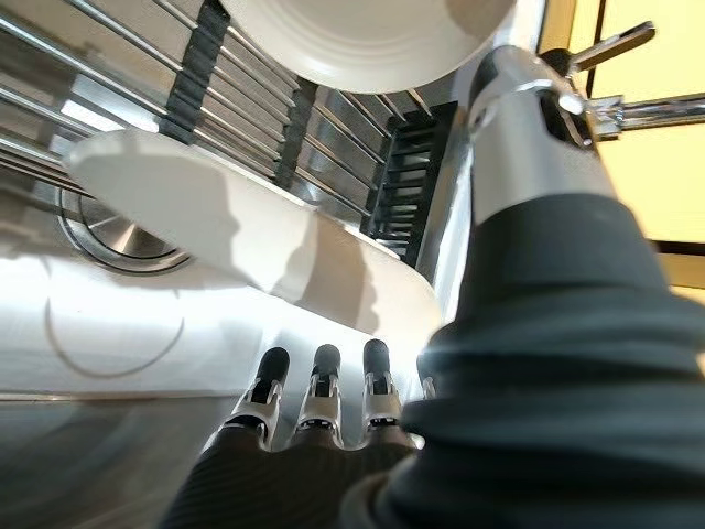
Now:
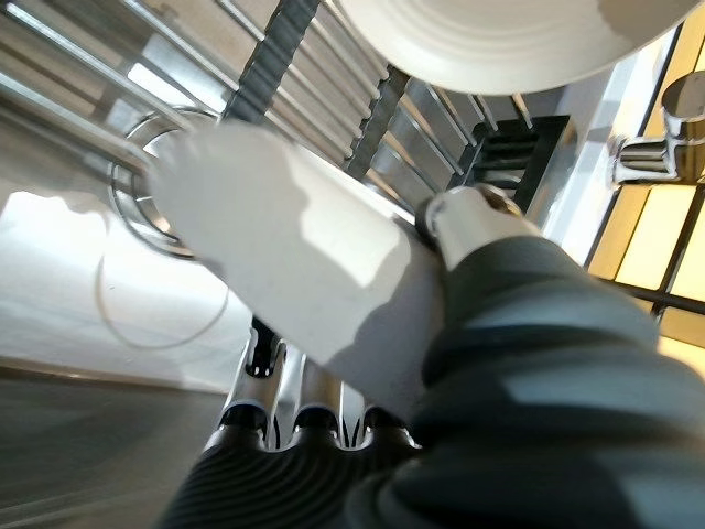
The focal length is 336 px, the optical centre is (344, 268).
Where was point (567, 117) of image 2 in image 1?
[456, 102]
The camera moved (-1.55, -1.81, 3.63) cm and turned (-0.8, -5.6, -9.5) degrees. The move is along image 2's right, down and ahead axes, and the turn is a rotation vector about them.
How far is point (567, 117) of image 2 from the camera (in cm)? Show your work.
Same point in image 1: (456, 102)
Lens distortion: small
Corrected for the turn = (456, 102) rotated by (0.8, 5.6, 9.5) degrees = (523, 114)
Disparity in x = 523 - 567 = -44 px
Pixels from centre = 523 - 344 = 179 px
Depth = (focal length · move right - pixels from centre · move ahead) / disparity = (336 · (-1.55) - 179 · 3.63) / (-44) = (-520.8 - 649.77) / (-44) = -1170.57 / (-44) = 26.6 cm
